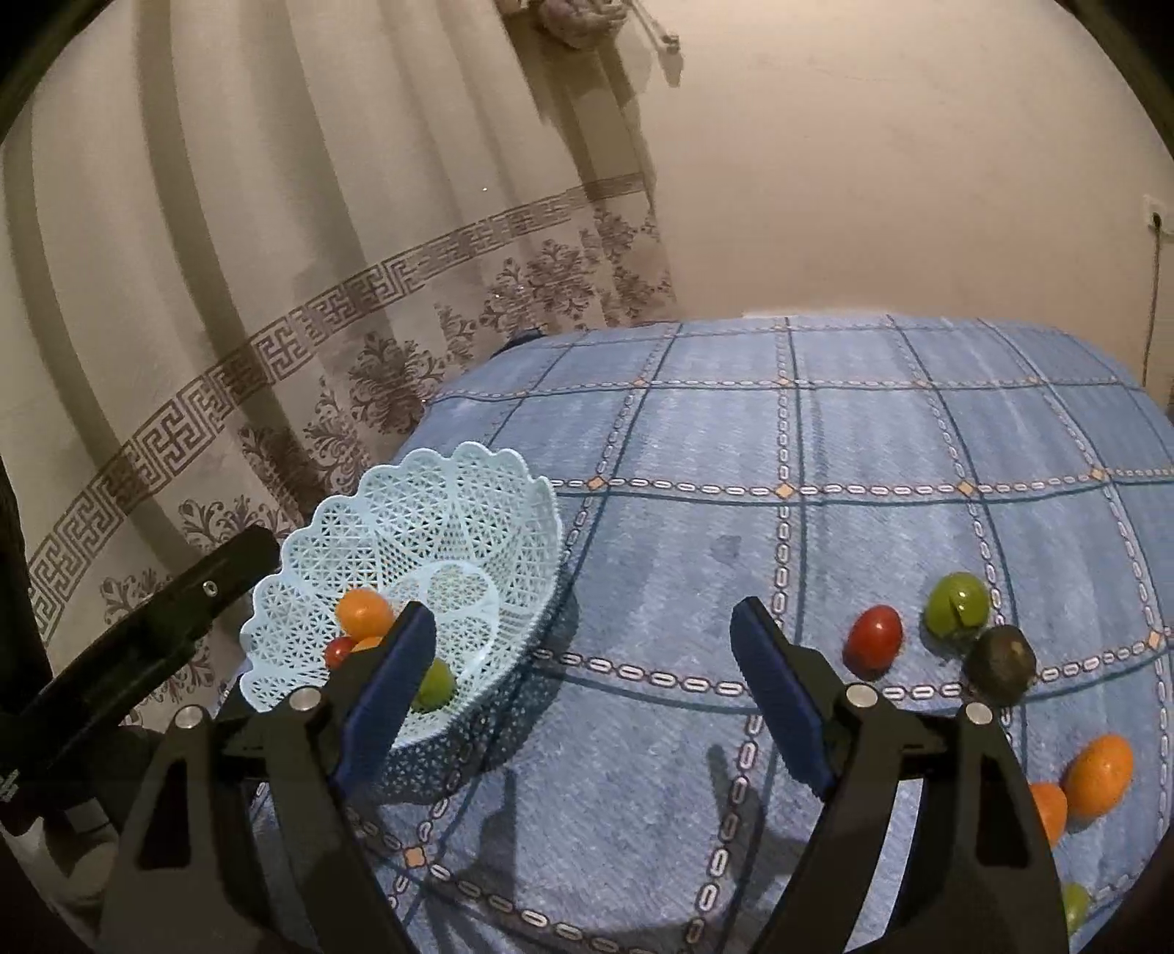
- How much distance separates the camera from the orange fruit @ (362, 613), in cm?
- Around 23.5cm
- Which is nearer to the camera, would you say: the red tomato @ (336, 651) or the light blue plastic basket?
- The red tomato
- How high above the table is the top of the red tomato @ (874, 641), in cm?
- Around 2.5cm
